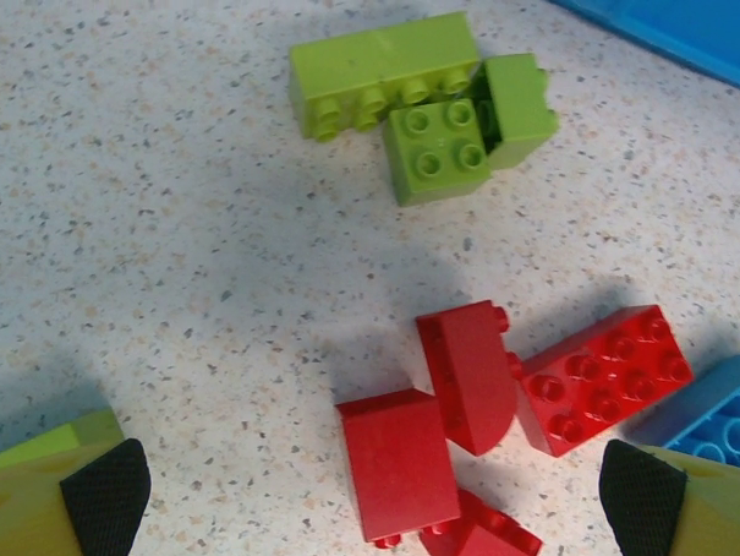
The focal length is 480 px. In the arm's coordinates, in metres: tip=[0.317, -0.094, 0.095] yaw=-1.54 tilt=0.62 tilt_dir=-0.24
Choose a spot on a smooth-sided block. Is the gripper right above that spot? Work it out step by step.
Smooth-sided block: pixel (394, 431)
Where the gripper would land: (343, 426)
Offset right in the image ≈ 0.016 m
Offset up in the image ≈ -0.001 m
Image right, in the arm's axes = (cos(yaw), sin(yaw)) = (cos(-1.54), sin(-1.54)) = (0.031, -1.000)
Image up, in the arm's axes = (-sin(yaw), cos(yaw)) = (1.000, 0.031)
Move = offset right × image right + offset up × image up = 0.016 × (0.031, -1.000) + (-0.001) × (1.000, 0.031) = (-0.001, -0.016) m
Goal = tip + move = (0.317, -0.094) + (-0.001, -0.016) = (0.316, -0.110) m
Length of the move = √((-0.001)² + (-0.016)²) = 0.016 m
Lined up (within 0.02 m)? 0.016 < 0.02, so yes
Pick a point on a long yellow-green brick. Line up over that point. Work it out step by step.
Long yellow-green brick: pixel (347, 78)
Where the gripper would land: (343, 426)
Offset right in the image ≈ 0.000 m
Offset up in the image ≈ 0.112 m
Image right, in the arm's axes = (cos(yaw), sin(yaw)) = (cos(-1.54), sin(-1.54)) = (0.031, -1.000)
Image up, in the arm's axes = (-sin(yaw), cos(yaw)) = (1.000, 0.031)
Move = offset right × image right + offset up × image up = 0.000 × (0.031, -1.000) + 0.112 × (1.000, 0.031) = (0.112, 0.003) m
Goal = tip + move = (0.317, -0.094) + (0.112, 0.003) = (0.429, -0.091) m
Length of the move = √(0.112² + 0.003²) = 0.112 m
Lined up before the move (within 0.02 m)? 0.112 ≥ 0.02, so no
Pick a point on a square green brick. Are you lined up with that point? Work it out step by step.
Square green brick: pixel (434, 147)
Where the gripper would land: (343, 426)
Offset right in the image ≈ 0.034 m
Offset up in the image ≈ 0.096 m
Image right, in the arm's axes = (cos(yaw), sin(yaw)) = (cos(-1.54), sin(-1.54)) = (0.031, -1.000)
Image up, in the arm's axes = (-sin(yaw), cos(yaw)) = (1.000, 0.031)
Move = offset right × image right + offset up × image up = 0.034 × (0.031, -1.000) + 0.096 × (1.000, 0.031) = (0.097, -0.031) m
Goal = tip + move = (0.317, -0.094) + (0.097, -0.031) = (0.414, -0.125) m
Length of the move = √(0.097² + (-0.031)²) = 0.102 m
Lined up (within 0.02 m)? 0.102 ≥ 0.02, so no
